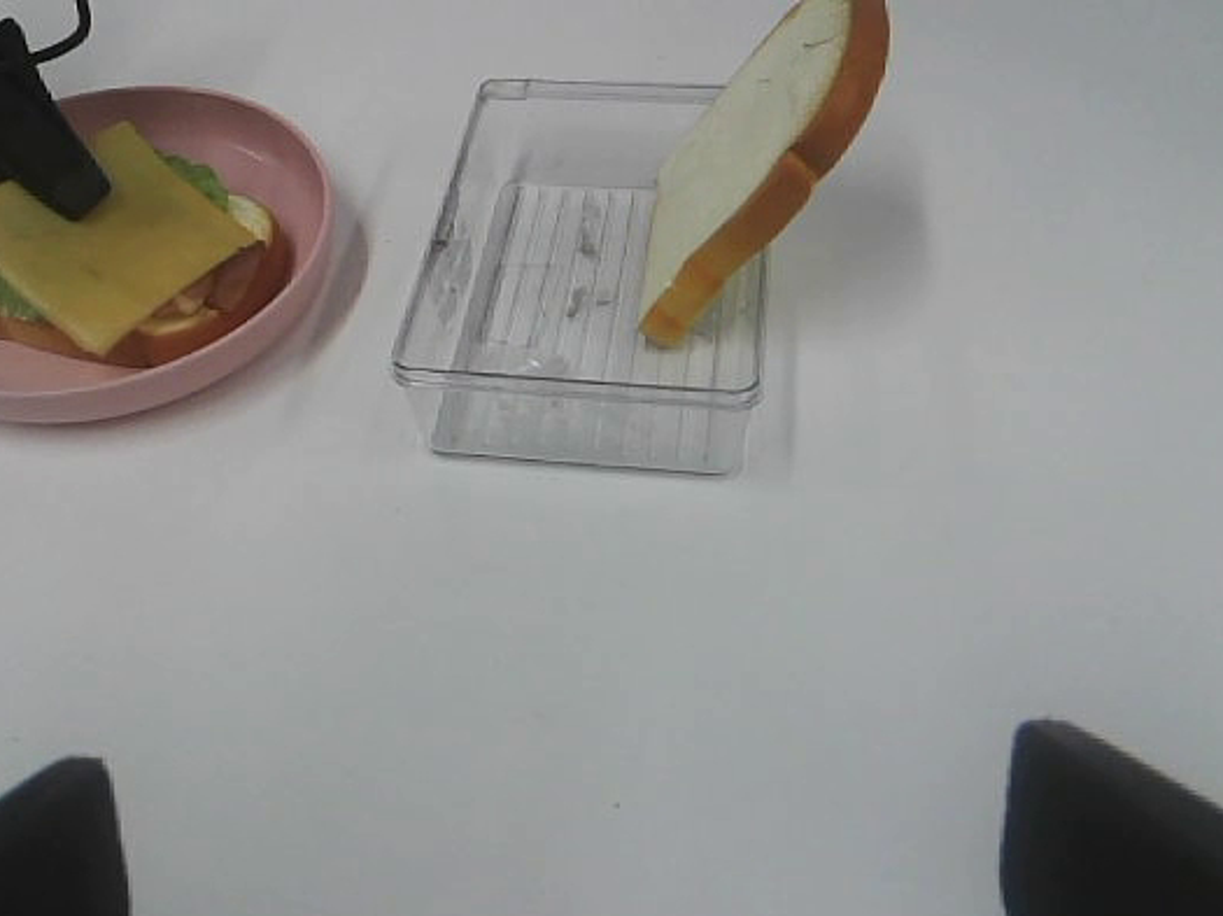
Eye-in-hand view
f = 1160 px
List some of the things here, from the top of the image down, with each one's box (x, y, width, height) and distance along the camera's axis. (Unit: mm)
- white bread slice: [641, 0, 249, 345]; 427 mm
- clear plastic container: [391, 79, 375, 394]; 487 mm

